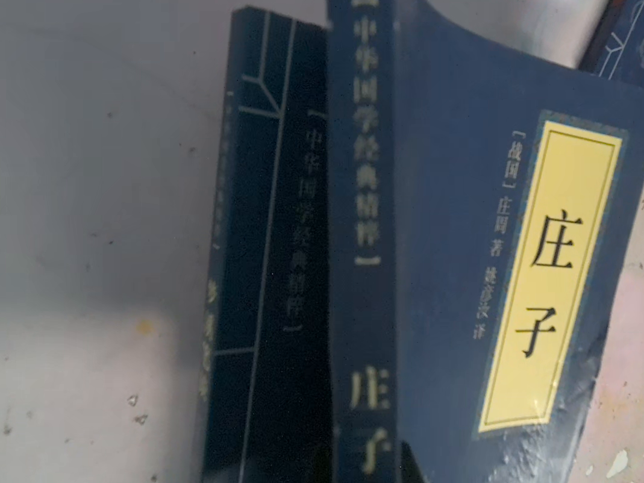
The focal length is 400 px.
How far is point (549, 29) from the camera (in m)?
0.156
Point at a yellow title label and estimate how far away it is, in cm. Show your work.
Location: (575, 164)
Endpoints: (511, 426), (583, 129)
Apparent size = sqrt((583 - 511)**2 + (426 - 129)**2) = 306 px
Real size ~ 9.0 cm
Depth = focal length * real size / apparent size = 400 * 9.0 / 306 = 11.8 cm
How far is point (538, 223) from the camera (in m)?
0.121
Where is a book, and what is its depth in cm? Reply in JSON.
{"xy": [490, 149], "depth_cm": 10.7}
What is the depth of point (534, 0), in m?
0.150
